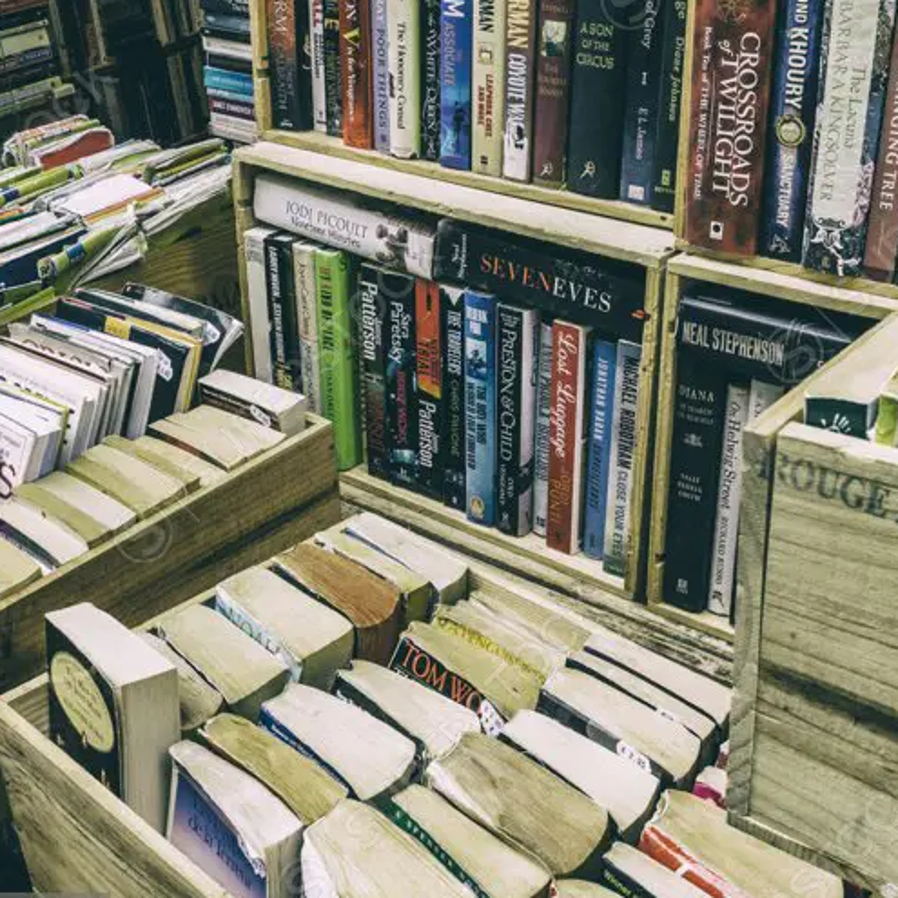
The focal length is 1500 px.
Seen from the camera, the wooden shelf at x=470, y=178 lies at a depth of 1.288 m.
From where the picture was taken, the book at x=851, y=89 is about 1.027 m away.
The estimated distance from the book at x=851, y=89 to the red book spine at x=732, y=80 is 0.088 m.
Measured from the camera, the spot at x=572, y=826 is 0.882 m away.
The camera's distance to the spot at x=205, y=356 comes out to 1.303 m.
